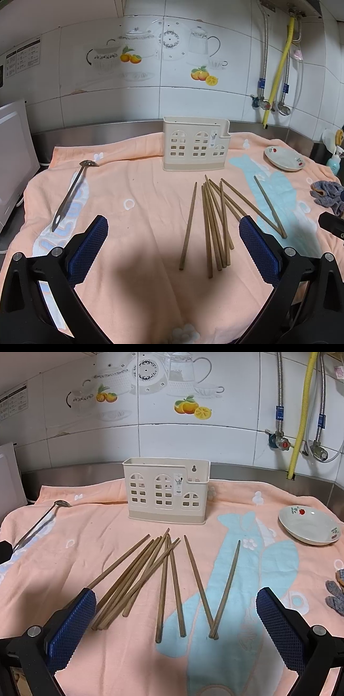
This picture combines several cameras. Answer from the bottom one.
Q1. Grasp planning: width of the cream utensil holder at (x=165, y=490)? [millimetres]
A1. 187 mm

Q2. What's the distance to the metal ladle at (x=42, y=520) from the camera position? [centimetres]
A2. 46.9 cm

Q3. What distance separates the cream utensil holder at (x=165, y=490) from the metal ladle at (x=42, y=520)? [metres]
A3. 0.361 m

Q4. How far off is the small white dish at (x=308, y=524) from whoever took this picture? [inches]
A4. 18.1 in

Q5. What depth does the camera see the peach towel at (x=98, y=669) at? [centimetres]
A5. 19.2 cm

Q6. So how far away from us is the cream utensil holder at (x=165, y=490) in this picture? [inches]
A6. 17.0 in

